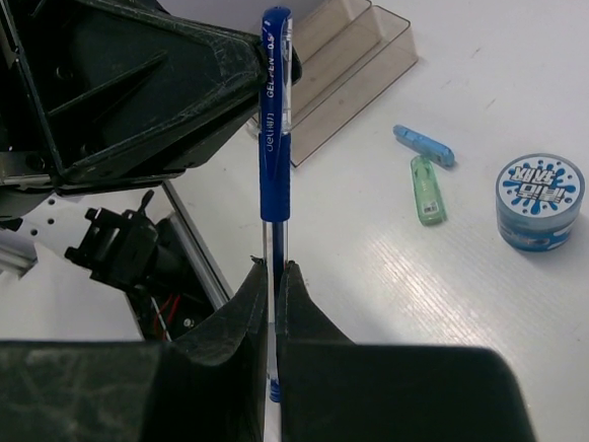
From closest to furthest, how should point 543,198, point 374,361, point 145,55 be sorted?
1. point 374,361
2. point 145,55
3. point 543,198

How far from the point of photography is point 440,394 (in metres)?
0.031

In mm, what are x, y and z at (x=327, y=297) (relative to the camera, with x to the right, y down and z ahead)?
(37, 84, 439)

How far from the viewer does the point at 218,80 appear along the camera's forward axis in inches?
4.75

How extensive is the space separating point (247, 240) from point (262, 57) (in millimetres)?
418

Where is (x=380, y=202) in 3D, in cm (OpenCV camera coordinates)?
(10.0, -2.2, 46.3)

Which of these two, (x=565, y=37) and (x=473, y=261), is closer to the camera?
(x=473, y=261)

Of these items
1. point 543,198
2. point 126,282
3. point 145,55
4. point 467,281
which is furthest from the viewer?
point 126,282

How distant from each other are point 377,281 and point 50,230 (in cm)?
34.9

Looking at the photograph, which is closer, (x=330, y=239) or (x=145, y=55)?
(x=145, y=55)

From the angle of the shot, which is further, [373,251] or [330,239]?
[330,239]

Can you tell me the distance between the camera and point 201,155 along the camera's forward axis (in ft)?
0.525

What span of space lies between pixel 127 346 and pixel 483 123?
1.607ft

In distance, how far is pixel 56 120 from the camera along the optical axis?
13.7 centimetres

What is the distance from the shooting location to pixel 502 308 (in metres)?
0.359

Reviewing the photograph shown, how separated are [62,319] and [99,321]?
88 millimetres

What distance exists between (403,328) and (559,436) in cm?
14.2

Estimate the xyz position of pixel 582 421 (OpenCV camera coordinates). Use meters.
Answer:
(0.220, 0.153, 0.302)

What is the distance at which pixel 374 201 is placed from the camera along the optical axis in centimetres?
46.7

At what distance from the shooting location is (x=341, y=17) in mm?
626

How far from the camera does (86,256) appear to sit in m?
0.413

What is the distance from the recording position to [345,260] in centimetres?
45.0

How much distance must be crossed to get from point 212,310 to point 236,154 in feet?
0.796
